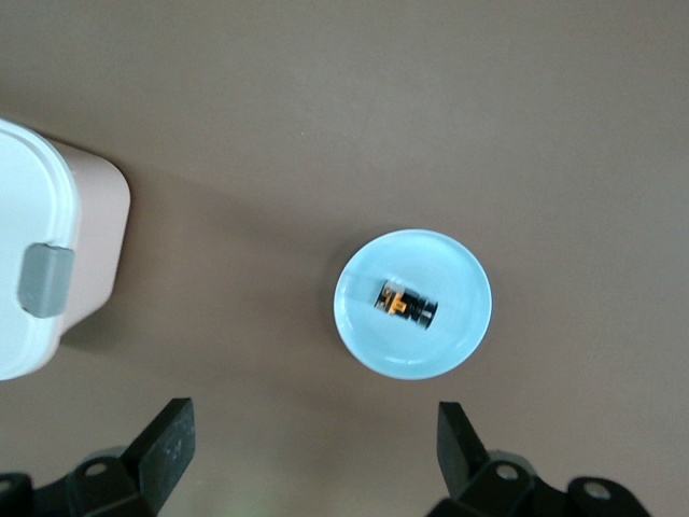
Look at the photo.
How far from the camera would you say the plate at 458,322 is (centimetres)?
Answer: The plate at 458,322 sits about 50.4 centimetres away.
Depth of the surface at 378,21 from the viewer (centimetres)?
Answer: About 44.0 centimetres.
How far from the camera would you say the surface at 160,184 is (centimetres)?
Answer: Estimated at 48.9 centimetres.
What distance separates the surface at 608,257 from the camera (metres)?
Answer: Estimated at 0.483 metres.
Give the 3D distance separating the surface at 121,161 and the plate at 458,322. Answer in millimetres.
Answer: 443 millimetres or so.
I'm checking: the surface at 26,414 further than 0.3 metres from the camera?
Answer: yes
